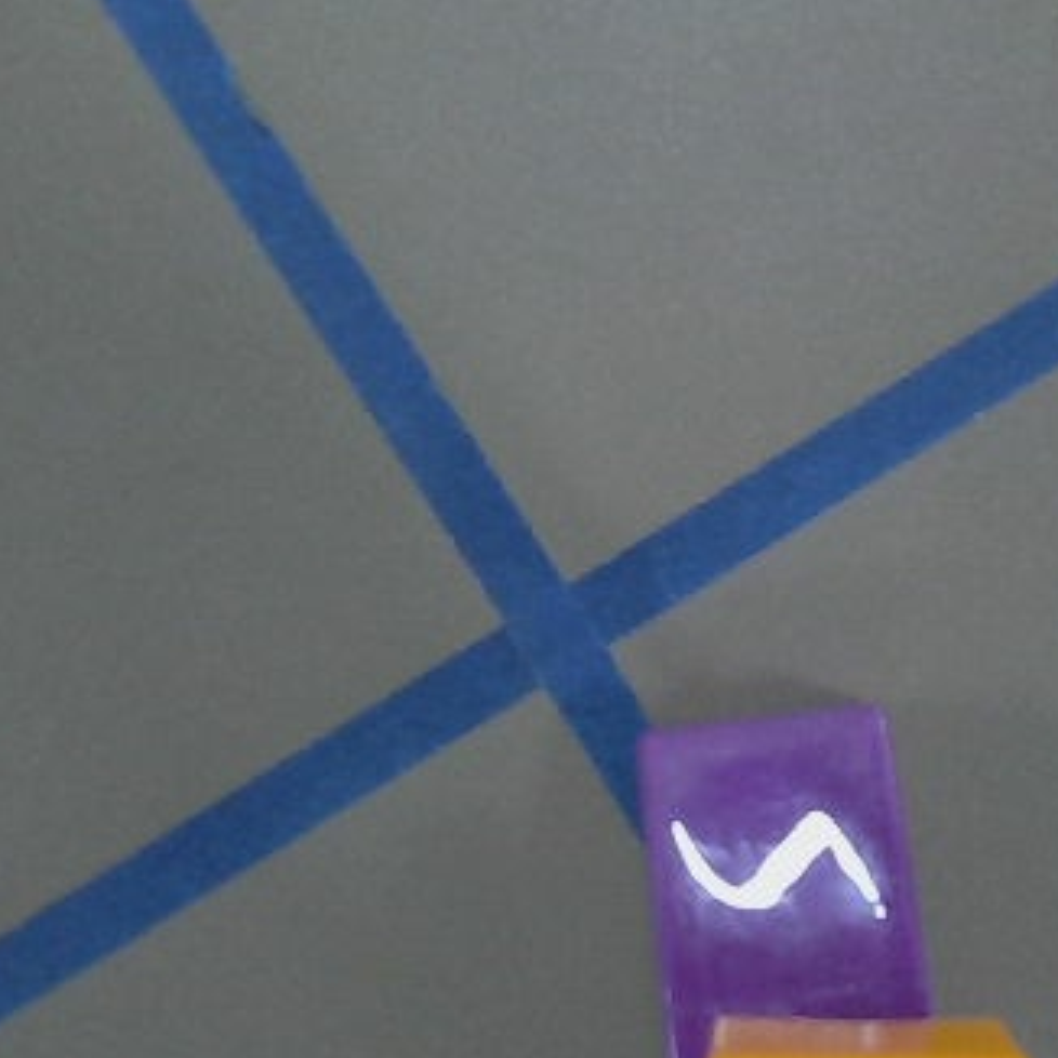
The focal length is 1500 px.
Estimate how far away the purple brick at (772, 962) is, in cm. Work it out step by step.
Actual span: about 3.3 cm
Edge pixels: (662, 975), (923, 945)
Span in pixels = sqrt((923 - 662)^2 + (975 - 945)^2) = 263 px
Depth = focal length * actual span / span in pixels = 1500 * 3.3 / 263 = 18.8 cm
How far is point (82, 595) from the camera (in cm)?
20.3
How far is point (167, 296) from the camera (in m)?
0.203
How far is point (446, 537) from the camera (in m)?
0.204
